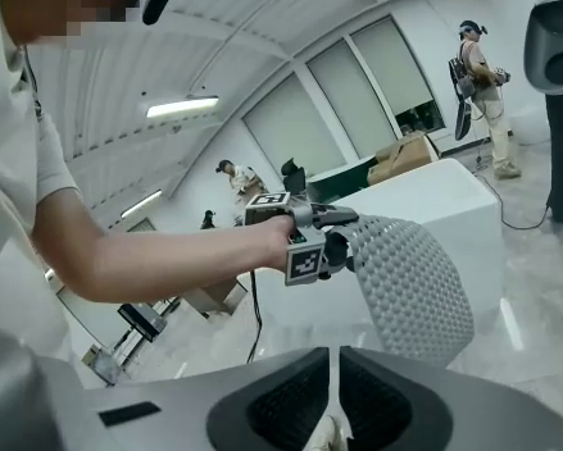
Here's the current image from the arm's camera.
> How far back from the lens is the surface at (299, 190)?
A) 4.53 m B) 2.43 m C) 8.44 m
B)
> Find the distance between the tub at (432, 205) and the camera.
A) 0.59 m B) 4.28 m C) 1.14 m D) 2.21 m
A)
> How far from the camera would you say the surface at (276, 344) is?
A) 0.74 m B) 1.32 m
B)
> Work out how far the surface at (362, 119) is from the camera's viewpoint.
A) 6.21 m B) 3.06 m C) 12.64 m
B)
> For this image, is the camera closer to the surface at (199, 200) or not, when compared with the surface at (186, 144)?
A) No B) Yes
A)
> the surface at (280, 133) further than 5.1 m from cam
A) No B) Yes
A)
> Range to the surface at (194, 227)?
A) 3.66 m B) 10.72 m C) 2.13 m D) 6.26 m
D)
